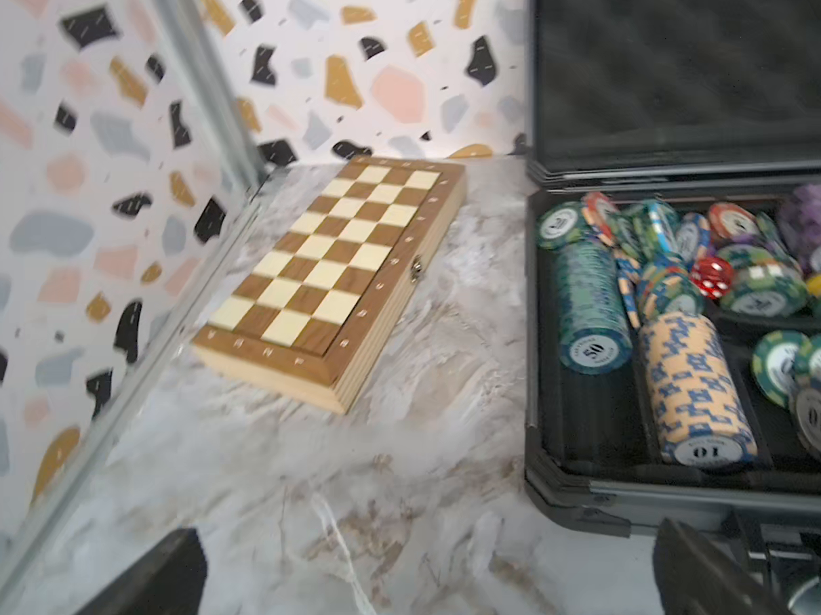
In the plane normal to the approach direction, the tool must move to align with the lid at column 778, row 18 by 22.7cm to the right and 10.2cm up.
From the fingertips, the distance to the tan wooden chessboard box at column 299, row 329 comes to 23.2cm.
Seen from the camera, the lid at column 778, row 18 lies at a depth of 29.6cm.
